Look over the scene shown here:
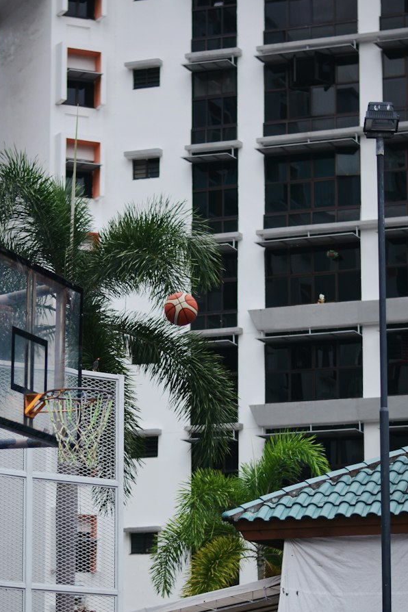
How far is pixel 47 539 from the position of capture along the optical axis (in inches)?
735

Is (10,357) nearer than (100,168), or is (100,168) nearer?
(10,357)

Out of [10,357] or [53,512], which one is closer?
[10,357]

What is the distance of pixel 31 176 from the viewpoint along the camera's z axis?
1067 inches

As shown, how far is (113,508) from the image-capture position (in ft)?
63.4

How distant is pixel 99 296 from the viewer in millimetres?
26506

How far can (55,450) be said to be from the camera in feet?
63.2

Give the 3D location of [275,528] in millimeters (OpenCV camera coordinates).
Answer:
(1003, 3117, 21410)

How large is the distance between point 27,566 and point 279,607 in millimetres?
4369

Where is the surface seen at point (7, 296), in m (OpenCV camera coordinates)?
(-1.68, -0.08, 13.05)

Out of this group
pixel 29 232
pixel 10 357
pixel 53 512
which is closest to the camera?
pixel 10 357

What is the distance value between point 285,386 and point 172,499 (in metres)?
5.85

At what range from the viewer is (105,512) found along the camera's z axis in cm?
1949

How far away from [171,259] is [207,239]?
3.06 feet

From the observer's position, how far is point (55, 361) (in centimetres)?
1390

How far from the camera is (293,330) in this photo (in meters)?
56.3

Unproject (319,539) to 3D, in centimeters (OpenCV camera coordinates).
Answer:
(160, 324, 2122)

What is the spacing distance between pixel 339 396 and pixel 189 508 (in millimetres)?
16678

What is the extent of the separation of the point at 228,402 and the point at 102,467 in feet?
22.8

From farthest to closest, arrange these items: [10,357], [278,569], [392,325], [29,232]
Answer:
[392,325] > [278,569] > [29,232] > [10,357]

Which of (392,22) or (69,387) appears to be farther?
(392,22)

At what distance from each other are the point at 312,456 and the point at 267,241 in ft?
68.4

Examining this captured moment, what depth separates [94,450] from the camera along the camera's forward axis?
767 inches
